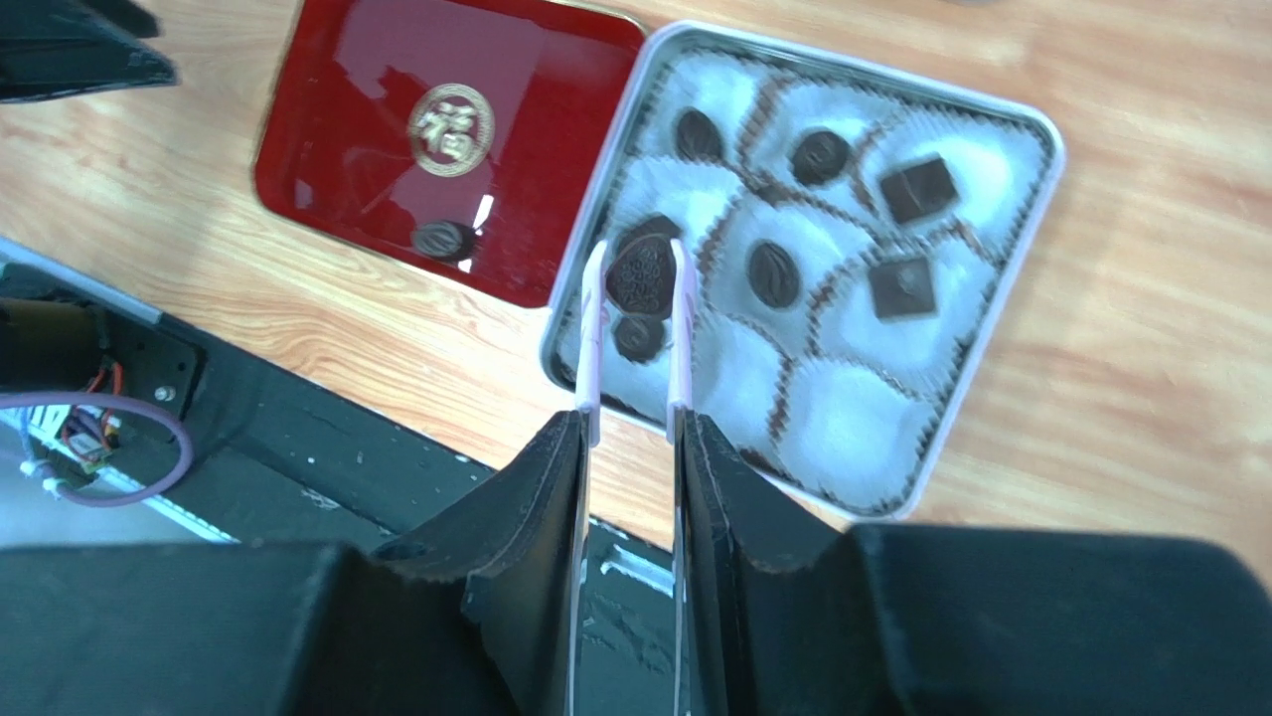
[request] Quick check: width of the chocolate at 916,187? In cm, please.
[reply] 3.1 cm.
